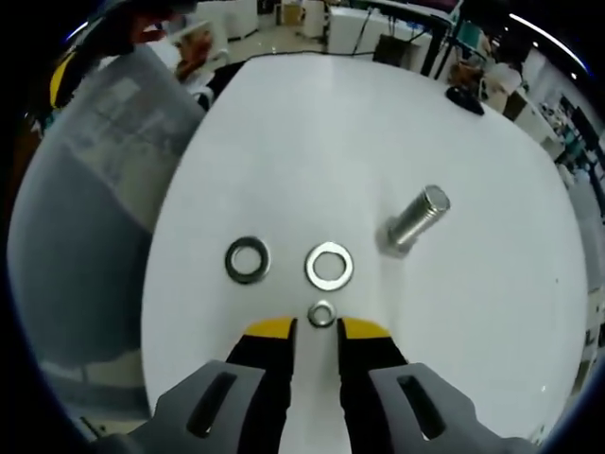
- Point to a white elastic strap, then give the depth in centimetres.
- White elastic strap not visible
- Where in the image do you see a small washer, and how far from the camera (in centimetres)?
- (323, 313), 12.9cm
